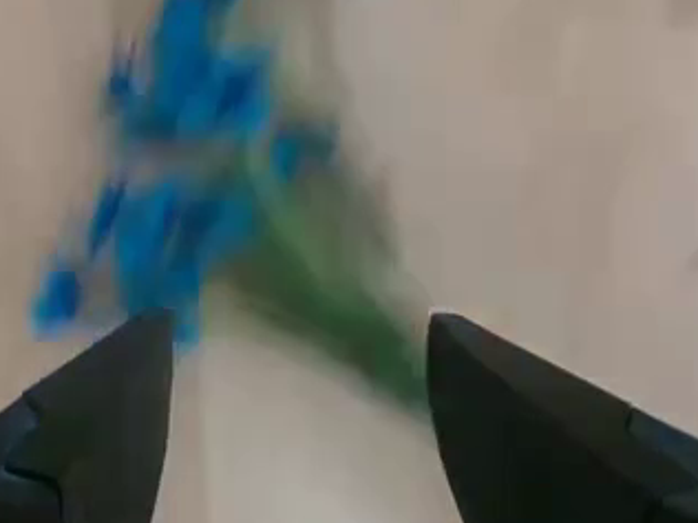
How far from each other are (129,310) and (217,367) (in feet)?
0.131

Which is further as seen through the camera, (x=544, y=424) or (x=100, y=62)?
(x=100, y=62)

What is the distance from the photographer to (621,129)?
29.6 centimetres

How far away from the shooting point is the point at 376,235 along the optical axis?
0.913 feet

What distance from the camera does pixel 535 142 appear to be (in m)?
0.289

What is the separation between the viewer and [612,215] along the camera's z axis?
0.298 m

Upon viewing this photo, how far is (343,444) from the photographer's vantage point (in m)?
0.282

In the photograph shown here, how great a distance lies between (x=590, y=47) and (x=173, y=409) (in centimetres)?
21.4

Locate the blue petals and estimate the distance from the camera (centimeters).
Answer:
(180, 76), 25.5 centimeters

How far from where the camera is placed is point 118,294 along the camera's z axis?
258 mm

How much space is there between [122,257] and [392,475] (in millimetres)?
134

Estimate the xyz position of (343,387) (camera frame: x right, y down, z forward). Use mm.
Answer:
(-3, 48, 280)

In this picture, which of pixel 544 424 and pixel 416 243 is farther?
pixel 416 243

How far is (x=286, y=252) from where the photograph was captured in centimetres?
27.0

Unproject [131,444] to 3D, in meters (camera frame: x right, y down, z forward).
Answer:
(-0.024, 0.020, 0.076)

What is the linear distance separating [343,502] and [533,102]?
171 mm

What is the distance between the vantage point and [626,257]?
0.300 metres

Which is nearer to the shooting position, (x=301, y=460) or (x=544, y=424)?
(x=544, y=424)
